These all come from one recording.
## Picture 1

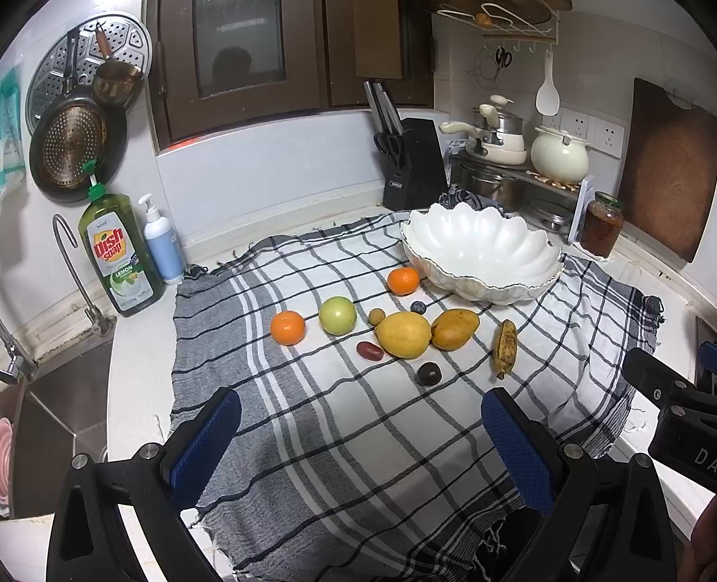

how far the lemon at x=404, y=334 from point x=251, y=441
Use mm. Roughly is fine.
202 mm
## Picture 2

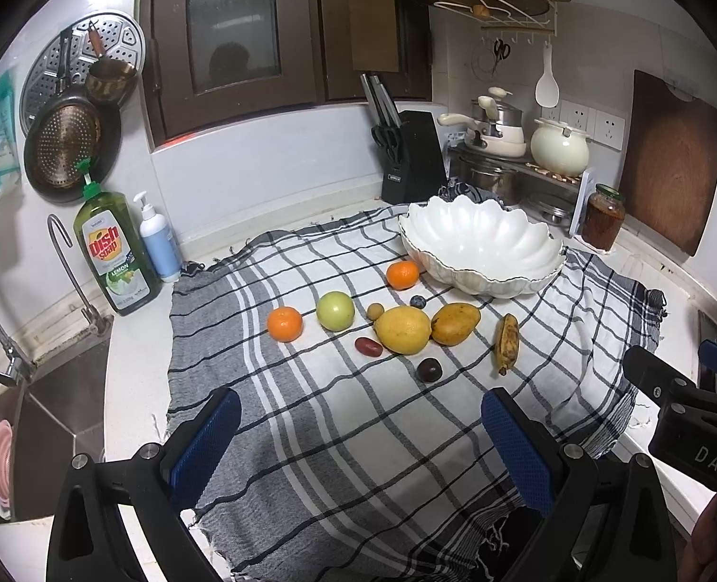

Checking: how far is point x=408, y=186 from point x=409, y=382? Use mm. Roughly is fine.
490 mm
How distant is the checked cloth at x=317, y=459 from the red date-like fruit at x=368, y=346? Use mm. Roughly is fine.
140 mm
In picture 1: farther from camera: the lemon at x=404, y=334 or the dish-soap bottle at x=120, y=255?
the dish-soap bottle
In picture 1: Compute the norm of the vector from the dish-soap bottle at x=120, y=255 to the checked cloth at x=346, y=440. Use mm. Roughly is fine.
467 mm
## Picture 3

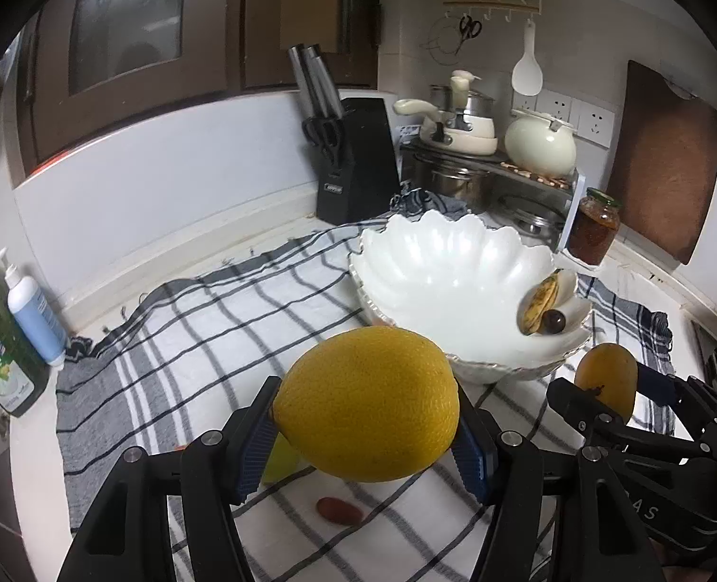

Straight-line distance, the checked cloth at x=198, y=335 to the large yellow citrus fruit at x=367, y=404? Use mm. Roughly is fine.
301 mm
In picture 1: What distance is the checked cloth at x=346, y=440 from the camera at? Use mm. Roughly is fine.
261 mm
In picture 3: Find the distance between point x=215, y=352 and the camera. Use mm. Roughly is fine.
289 mm
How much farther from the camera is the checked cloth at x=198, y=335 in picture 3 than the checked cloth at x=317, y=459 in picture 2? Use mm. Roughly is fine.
68 mm
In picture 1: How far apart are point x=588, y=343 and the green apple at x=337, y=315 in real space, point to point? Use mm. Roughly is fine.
372 mm
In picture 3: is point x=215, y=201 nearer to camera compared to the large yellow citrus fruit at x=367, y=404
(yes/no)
no
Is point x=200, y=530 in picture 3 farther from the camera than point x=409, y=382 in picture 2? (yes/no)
no
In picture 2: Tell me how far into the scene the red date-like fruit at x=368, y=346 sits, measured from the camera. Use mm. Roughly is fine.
331 mm
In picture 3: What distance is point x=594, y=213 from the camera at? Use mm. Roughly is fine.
407 mm
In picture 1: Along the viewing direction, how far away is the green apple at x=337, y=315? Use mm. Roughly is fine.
357 mm
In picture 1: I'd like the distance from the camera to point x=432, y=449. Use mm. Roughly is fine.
247 mm
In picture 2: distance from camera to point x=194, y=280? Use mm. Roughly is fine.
475 mm
